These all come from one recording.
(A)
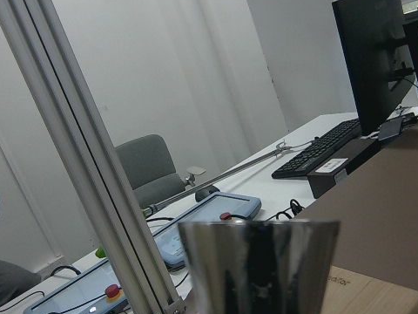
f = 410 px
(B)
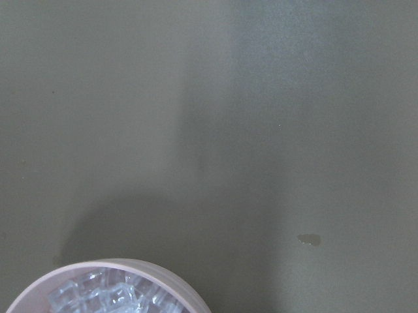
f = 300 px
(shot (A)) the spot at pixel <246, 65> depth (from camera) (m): 2.5
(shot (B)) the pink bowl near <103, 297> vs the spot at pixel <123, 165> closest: pink bowl near <103, 297>
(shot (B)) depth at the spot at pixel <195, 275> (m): 0.3
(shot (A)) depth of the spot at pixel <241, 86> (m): 2.5
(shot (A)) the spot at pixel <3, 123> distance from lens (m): 2.2
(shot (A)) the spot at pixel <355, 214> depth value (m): 0.7
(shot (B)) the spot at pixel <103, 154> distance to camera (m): 0.3
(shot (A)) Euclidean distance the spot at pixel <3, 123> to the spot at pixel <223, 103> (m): 1.3
